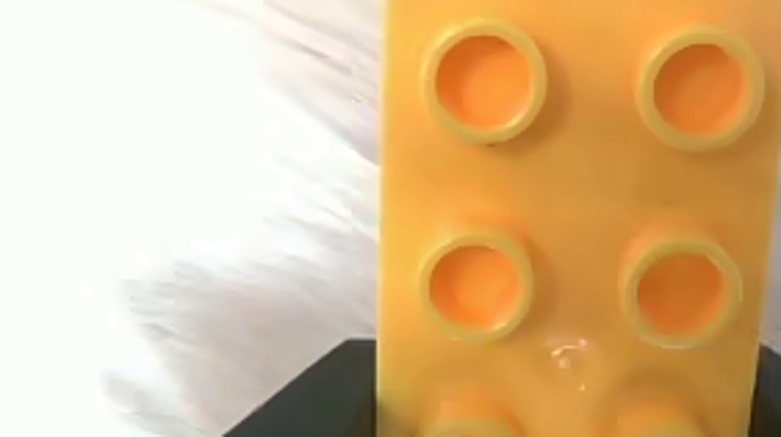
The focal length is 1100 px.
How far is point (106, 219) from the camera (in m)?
0.225
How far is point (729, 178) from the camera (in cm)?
9.0
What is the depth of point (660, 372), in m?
0.094
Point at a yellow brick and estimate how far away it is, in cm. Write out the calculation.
Location: (571, 316)
Edges: (378, 323), (757, 336)
Span in the image = √((757 - 378)² + (336 - 323)²) = 379 px
Physical span ≈ 3.2 cm
Depth = focal length × physical span / span in the image = 1100 × 3.2 / 379 = 9.3 cm
